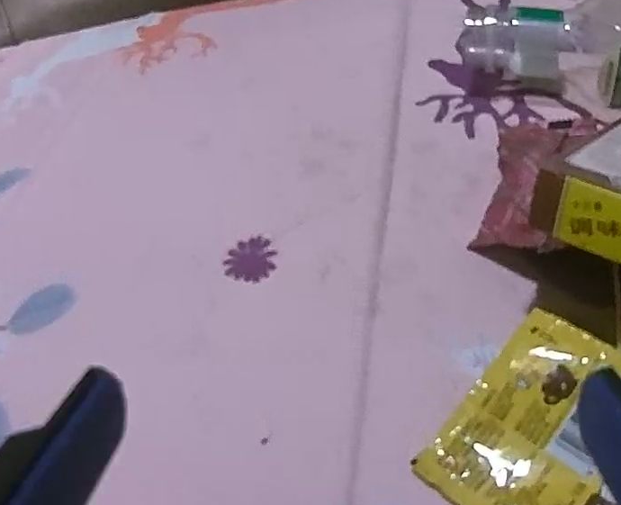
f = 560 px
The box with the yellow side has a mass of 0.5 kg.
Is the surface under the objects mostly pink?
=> Yes, it is.
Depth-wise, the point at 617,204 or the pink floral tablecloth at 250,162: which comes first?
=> point at 617,204
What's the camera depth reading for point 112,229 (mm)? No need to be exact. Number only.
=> 287
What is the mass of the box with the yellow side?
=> The box with the yellow side has a mass of 0.5 kg.
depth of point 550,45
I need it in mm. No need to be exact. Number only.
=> 264
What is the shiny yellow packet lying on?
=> The pink patterned surface.
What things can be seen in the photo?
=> A shiny yellow packet, a box with a yellow side, a reddish-pink packet and clear bottles lie on a pink patterned surface, with dark gripper fingers at the edges.
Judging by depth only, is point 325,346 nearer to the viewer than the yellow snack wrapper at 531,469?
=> Nope.
